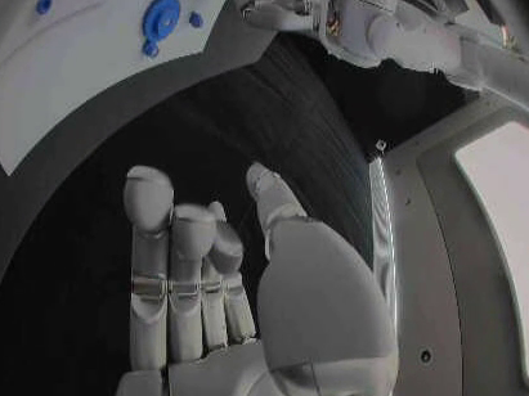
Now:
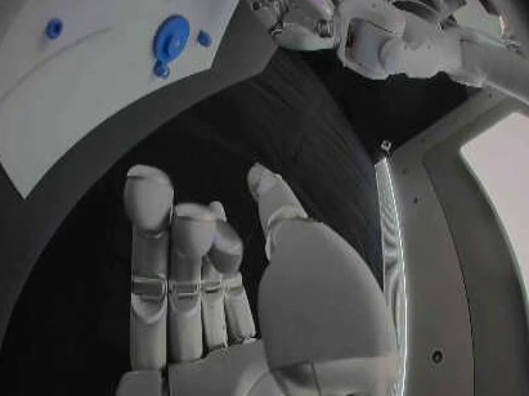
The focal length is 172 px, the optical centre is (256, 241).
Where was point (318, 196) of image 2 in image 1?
[311, 190]
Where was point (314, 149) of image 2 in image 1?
[309, 144]
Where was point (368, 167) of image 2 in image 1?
[362, 166]
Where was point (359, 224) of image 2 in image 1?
[351, 221]
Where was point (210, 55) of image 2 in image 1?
[202, 38]
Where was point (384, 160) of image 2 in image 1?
[378, 159]
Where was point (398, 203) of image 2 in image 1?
[390, 204]
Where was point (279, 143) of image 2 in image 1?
[273, 135]
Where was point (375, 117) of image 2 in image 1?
[371, 117]
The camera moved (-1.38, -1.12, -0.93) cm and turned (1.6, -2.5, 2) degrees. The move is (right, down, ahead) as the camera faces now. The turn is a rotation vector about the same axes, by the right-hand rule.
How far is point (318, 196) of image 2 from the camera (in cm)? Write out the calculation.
In image 1: (311, 190)
Lens distortion: too large to triangulate
Depth by eye: about 110.7 cm
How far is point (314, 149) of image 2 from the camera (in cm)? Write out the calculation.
In image 1: (309, 144)
Lens distortion: too large to triangulate
Depth by eye: about 126.6 cm
